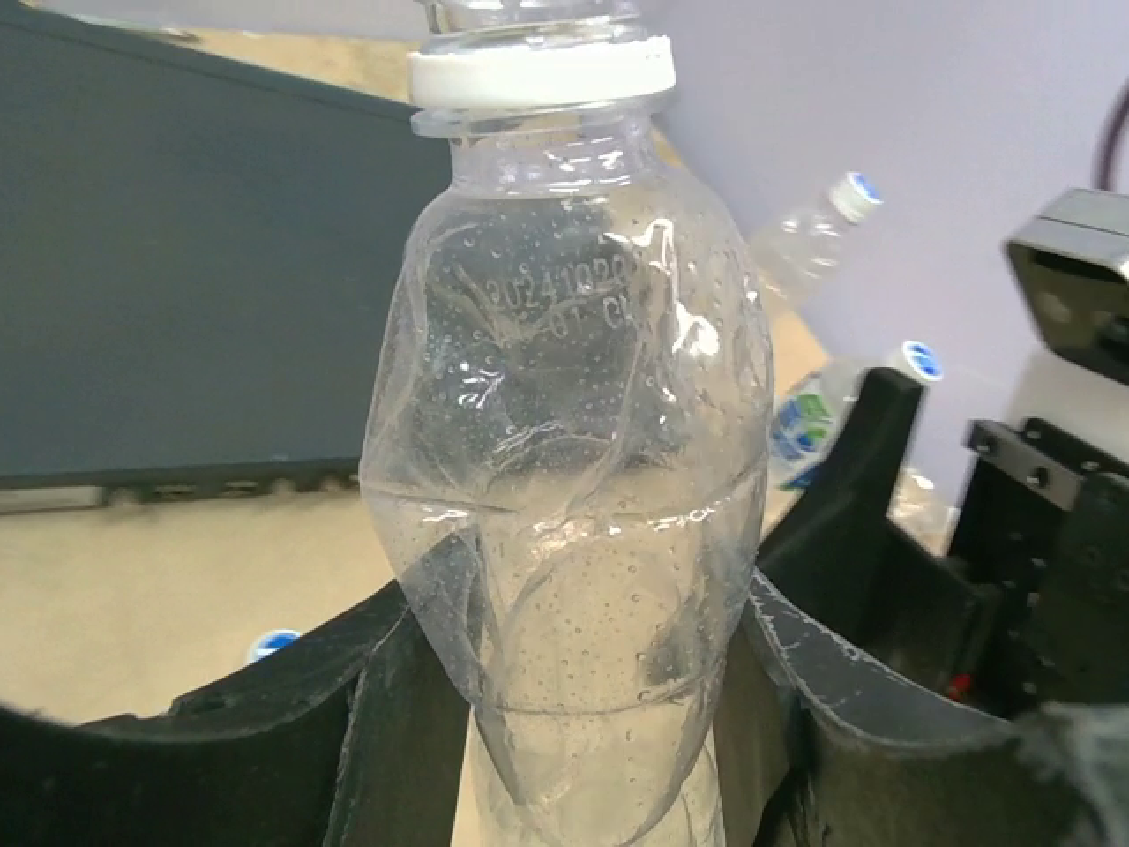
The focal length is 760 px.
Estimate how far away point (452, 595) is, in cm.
9.4
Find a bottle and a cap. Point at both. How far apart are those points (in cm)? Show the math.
Bottle: at (798, 246), depth: about 54.9 cm
Cap: at (856, 198), depth: about 53.1 cm
Gap across the image: about 4.7 cm
Depth gap = 54.9 - 53.1 = 1.8 cm
Straight-line distance = sqrt(gap across the image^2 + depth gap^2) = sqrt(4.7^2 + 1.8^2) = 5.0 cm
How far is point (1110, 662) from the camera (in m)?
0.18
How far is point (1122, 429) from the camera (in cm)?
19.1
